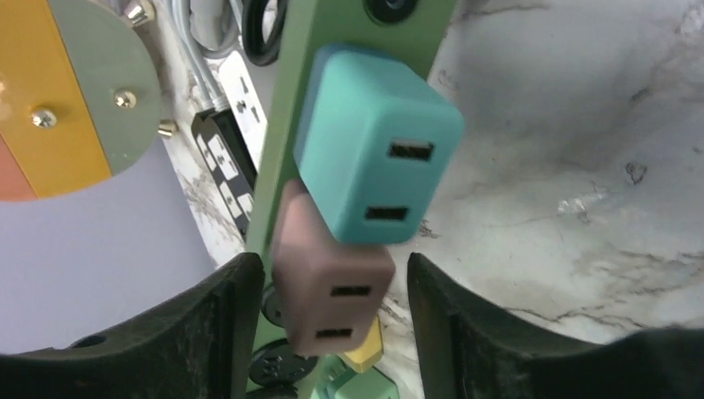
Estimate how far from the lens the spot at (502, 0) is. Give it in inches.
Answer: 5.7
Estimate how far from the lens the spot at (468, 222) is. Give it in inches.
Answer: 7.8
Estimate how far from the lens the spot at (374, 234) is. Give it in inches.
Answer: 4.1
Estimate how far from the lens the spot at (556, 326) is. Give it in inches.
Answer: 7.1
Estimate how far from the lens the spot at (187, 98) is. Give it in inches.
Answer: 18.1
